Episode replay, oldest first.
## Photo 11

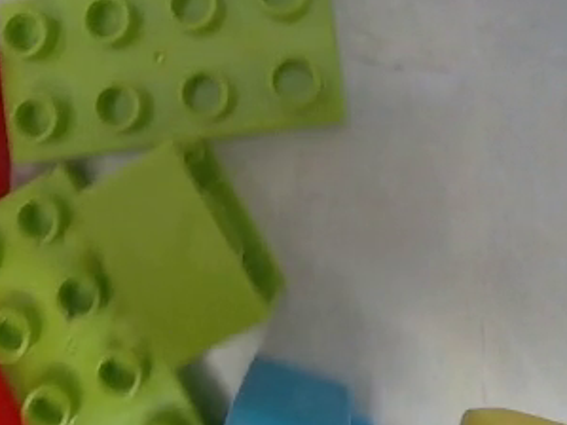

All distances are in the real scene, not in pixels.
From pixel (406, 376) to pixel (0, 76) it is 9.6 cm.
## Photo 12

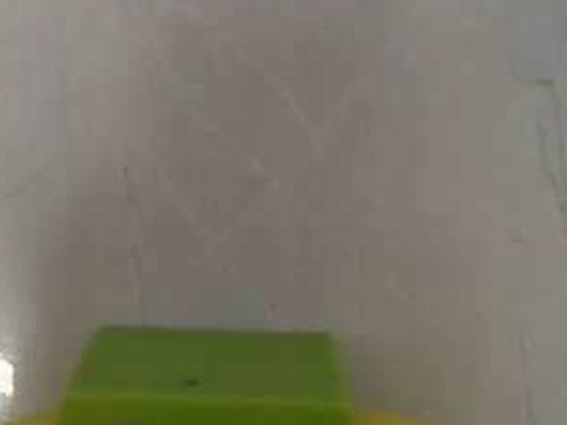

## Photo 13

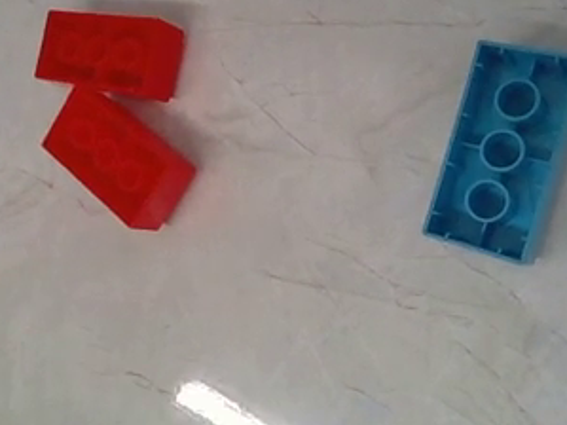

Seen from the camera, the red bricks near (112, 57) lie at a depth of 30.6 cm.
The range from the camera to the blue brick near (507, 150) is 23.7 cm.
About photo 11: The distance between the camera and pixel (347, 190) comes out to 14.2 cm.
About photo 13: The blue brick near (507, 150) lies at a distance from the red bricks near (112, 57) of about 16.3 cm.
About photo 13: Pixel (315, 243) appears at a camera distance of 28.3 cm.
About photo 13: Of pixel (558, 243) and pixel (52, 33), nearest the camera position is pixel (558, 243).
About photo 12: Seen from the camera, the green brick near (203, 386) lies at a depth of 8.2 cm.
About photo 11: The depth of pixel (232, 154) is 14.3 cm.
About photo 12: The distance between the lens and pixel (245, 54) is 9.0 cm.
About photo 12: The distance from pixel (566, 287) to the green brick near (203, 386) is 4.7 cm.
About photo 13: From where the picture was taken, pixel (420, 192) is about 26.7 cm away.
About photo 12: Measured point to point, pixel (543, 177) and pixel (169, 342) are 5.0 cm apart.
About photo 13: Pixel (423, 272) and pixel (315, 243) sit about 4.1 cm from each other.
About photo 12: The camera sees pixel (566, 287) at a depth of 9.8 cm.
